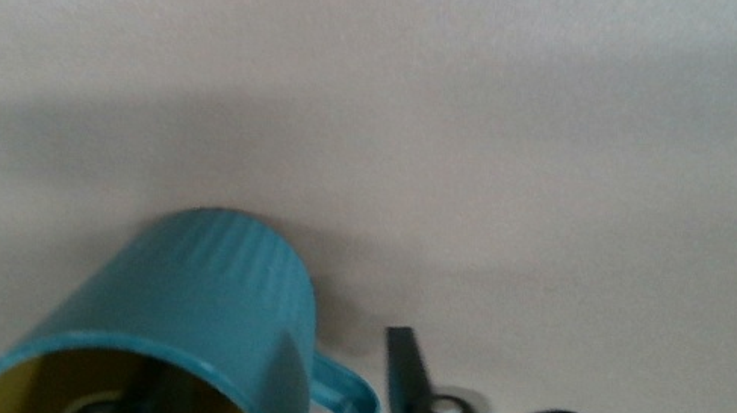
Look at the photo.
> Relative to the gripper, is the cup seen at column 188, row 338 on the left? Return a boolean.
true
